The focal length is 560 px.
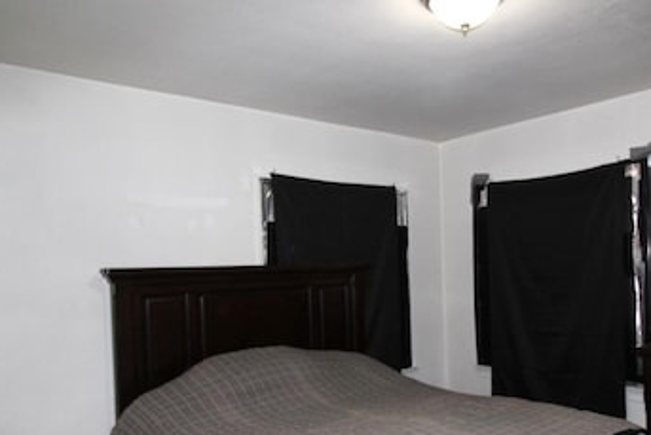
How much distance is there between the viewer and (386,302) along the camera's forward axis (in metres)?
3.84

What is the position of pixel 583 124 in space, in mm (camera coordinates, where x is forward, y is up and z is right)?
(3394, 569, 1613)

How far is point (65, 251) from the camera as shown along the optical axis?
2806 mm

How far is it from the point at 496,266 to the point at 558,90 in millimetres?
1252

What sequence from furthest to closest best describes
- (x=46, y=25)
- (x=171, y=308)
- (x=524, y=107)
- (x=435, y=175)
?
(x=435, y=175) > (x=524, y=107) > (x=171, y=308) > (x=46, y=25)

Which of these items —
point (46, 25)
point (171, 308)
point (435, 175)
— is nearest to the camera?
point (46, 25)

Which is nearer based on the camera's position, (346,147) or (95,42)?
(95,42)

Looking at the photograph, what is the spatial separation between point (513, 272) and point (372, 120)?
1.38 metres

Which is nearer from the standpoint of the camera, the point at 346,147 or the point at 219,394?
the point at 219,394

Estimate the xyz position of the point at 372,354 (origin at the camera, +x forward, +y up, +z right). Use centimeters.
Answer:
(373, -95, 34)

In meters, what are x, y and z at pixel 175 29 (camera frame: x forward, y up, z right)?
(2.40, 0.73, -0.58)

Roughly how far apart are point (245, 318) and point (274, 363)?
453mm

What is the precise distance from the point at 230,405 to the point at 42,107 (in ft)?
5.40

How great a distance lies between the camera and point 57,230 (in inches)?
110

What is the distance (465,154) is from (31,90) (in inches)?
108

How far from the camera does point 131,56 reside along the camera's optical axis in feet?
8.75

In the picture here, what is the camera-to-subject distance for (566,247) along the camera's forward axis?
132 inches

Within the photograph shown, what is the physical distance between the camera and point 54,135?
285 centimetres

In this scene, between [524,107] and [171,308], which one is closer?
[171,308]

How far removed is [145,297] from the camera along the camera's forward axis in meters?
2.83

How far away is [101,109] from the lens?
9.84 feet

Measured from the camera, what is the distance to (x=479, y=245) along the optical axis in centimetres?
395

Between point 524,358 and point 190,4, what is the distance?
9.26 feet
